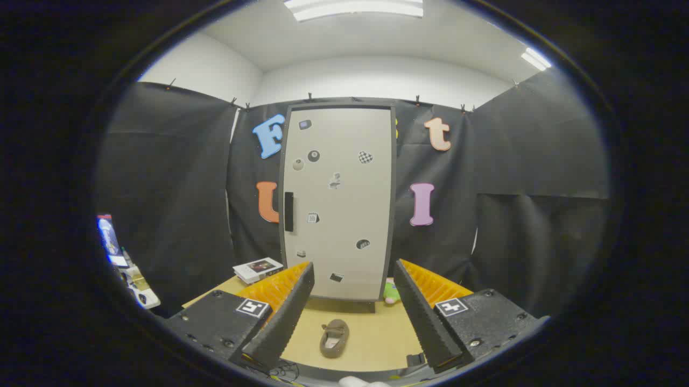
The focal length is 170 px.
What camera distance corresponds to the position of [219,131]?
95.6 centimetres

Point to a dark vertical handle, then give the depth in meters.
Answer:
(289, 210), 0.558 meters

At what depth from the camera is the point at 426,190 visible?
1.120 metres

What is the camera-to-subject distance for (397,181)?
114.5 cm

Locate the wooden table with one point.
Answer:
[377, 332]

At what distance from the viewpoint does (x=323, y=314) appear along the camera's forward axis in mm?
571

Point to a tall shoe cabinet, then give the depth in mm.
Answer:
(339, 204), 546 mm

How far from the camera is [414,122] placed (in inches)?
44.13

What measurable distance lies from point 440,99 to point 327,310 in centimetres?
182.8

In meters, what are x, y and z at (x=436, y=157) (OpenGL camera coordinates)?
(0.625, 0.313, -1.113)

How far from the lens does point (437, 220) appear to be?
3.657 ft

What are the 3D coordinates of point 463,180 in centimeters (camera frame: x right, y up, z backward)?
(80.2, 12.4, -102.9)

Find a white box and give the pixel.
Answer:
[257, 269]

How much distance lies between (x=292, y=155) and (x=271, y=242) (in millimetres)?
905

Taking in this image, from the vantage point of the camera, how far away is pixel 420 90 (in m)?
1.115

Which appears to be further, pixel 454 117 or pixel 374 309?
pixel 454 117

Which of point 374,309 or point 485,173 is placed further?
point 485,173

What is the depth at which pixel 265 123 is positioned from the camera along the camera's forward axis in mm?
1132

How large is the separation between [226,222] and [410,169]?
4.833ft

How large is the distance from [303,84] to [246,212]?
1.371m

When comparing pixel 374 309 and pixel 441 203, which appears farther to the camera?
pixel 441 203

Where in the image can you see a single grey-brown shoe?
(335, 338)
